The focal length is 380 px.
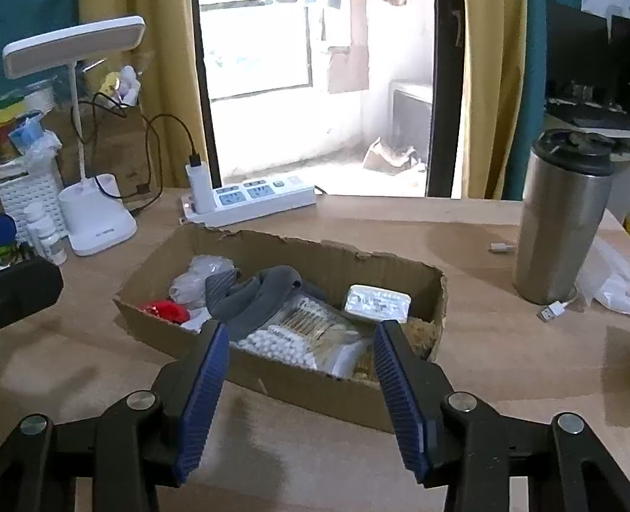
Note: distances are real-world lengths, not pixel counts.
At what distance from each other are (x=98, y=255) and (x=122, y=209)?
0.300 feet

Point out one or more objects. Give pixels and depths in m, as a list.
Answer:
- silvery foil pack [377,302]: 0.274 m

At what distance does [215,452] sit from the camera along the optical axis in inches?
9.70

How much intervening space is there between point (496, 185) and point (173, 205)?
89.3cm

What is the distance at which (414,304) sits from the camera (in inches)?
12.76

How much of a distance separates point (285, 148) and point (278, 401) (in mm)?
2377

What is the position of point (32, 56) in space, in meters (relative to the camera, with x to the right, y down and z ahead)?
(-0.265, -0.183, 0.246)

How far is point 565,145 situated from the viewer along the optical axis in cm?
27.1

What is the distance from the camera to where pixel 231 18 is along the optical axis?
76.26 inches

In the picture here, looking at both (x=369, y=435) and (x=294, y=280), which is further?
(x=294, y=280)

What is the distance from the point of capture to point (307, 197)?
54.3 cm

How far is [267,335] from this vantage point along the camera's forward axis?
0.278 m

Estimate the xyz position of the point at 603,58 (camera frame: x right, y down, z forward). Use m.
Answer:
(1.269, -0.818, 1.114)

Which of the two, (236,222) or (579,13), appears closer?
(236,222)

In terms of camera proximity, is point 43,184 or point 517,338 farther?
point 43,184

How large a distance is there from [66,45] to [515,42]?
1.006 meters

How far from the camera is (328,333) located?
283 mm

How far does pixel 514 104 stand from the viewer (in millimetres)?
880
